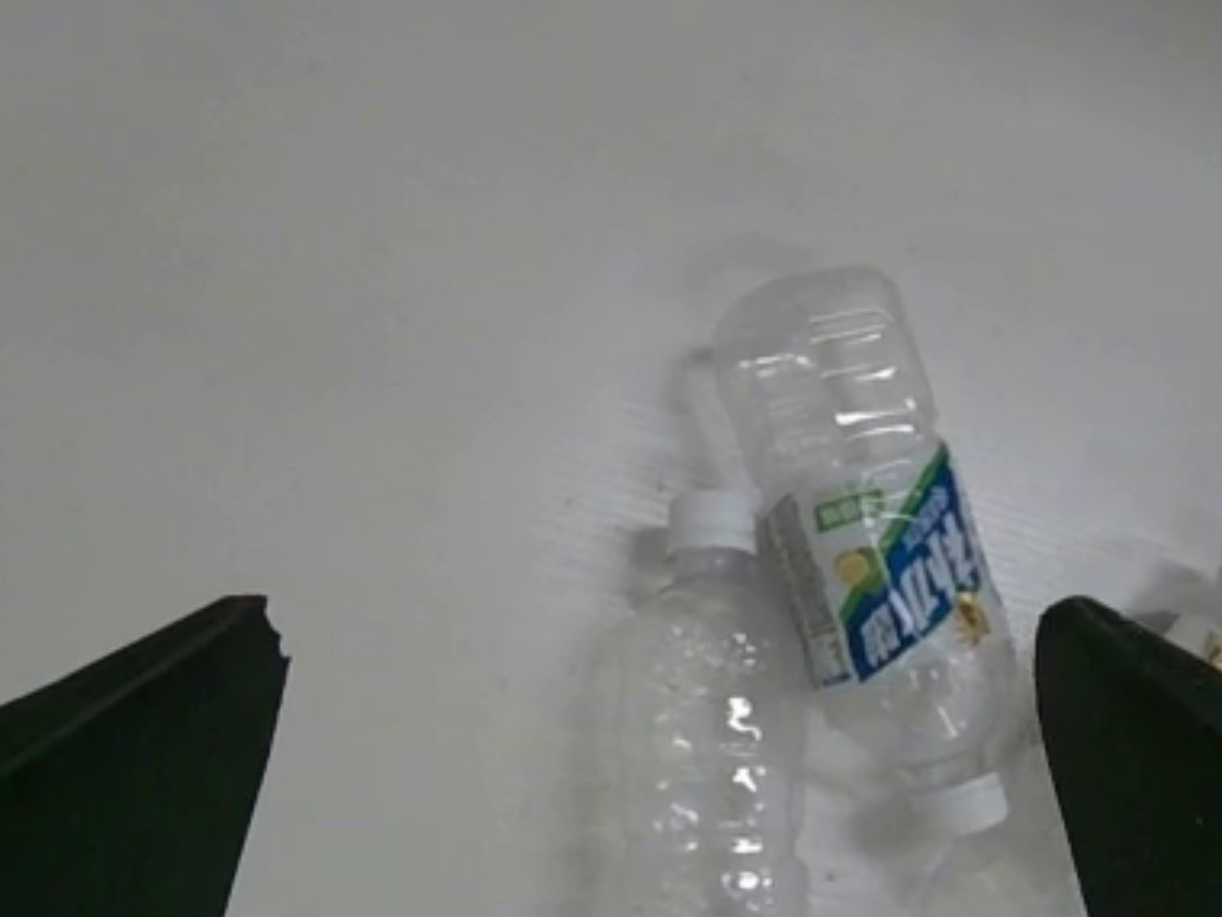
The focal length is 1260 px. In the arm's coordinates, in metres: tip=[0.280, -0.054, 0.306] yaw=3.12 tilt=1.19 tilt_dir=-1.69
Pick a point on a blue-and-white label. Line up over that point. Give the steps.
Blue-and-white label: at (882, 564)
Spot straight below the gripper: (479, 776)
Error right in the image ~ 0.121 m
Error up in the image ~ 0.064 m
Image right, in the arm's axes = (cos(yaw), sin(yaw)) = (cos(3.12), sin(3.12)) = (-1.000, 0.022)
Image up, in the arm's axes = (-sin(yaw), cos(yaw)) = (-0.022, -1.000)
Move = error right * image right + error up * image up = 0.121 * (-1.000, 0.022) + 0.064 * (-0.022, -1.000) = (-0.122, -0.061) m
Goal = tip + move = (0.280, -0.054) + (-0.122, -0.061) = (0.158, -0.115) m
Length of the move = sqrt((-0.122)**2 + (-0.061)**2) = 0.136 m
Lined up to begin with (within 0.02 m)? 0.136 >= 0.02, so no
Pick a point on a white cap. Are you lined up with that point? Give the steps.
White cap: at (712, 516)
Spot straight below the gripper: (479, 776)
Error right in the image ~ 0.072 m
Error up in the image ~ 0.085 m
Image right, in the arm's axes = (cos(yaw), sin(yaw)) = (cos(3.12), sin(3.12)) = (-1.000, 0.022)
Image up, in the arm's axes = (-sin(yaw), cos(yaw)) = (-0.022, -1.000)
Move = error right * image right + error up * image up = 0.072 * (-1.000, 0.022) + 0.085 * (-0.022, -1.000) = (-0.074, -0.083) m
Goal = tip + move = (0.280, -0.054) + (-0.074, -0.083) = (0.206, -0.137) m
Length of the move = sqrt((-0.074)**2 + (-0.083)**2) = 0.111 m
Lined up (within 0.02 m)? 0.111 >= 0.02, so no
